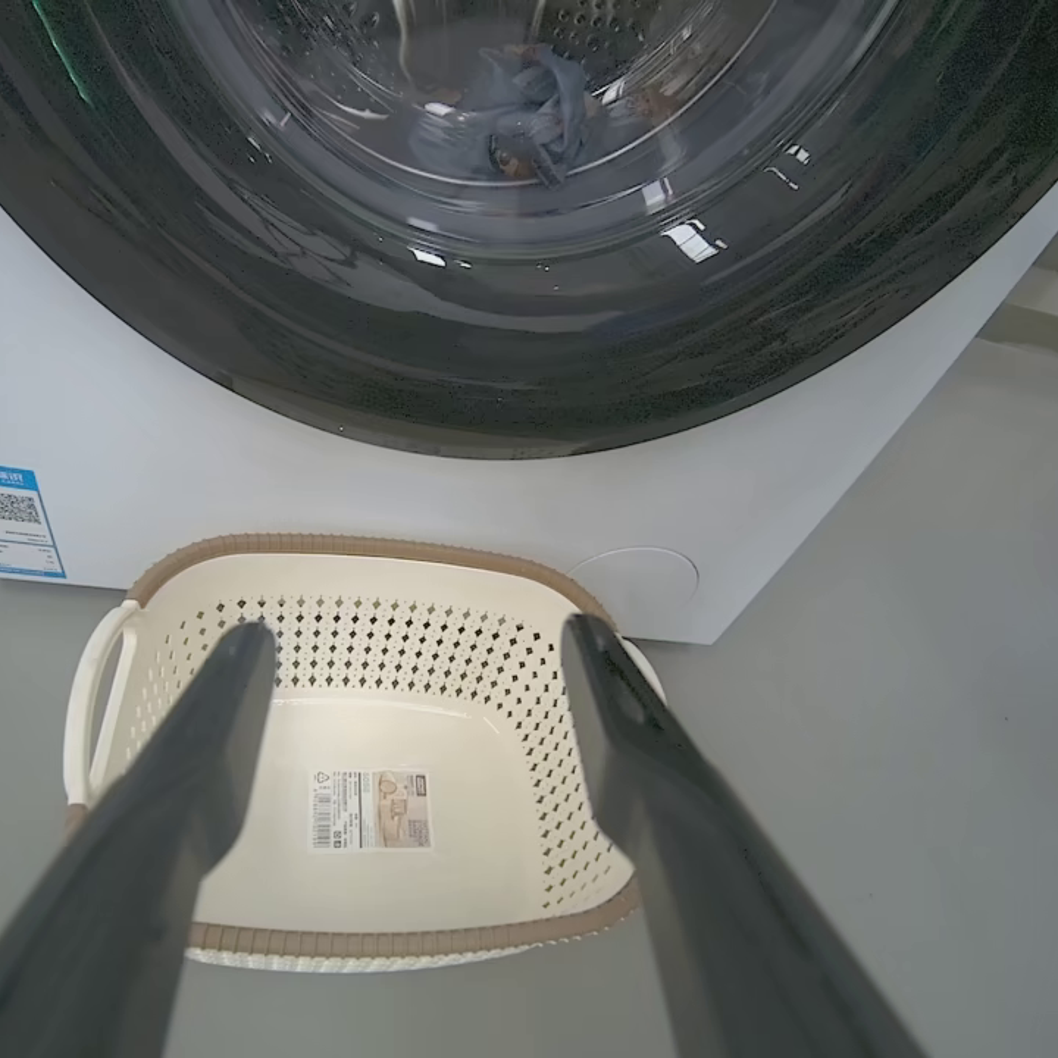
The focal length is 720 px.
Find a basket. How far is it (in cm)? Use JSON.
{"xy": [423, 857], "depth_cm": 43.6}
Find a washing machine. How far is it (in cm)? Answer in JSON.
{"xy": [516, 276], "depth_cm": 31.4}
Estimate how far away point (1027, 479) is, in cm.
87.2
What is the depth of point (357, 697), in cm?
49.7
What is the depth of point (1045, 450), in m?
0.934
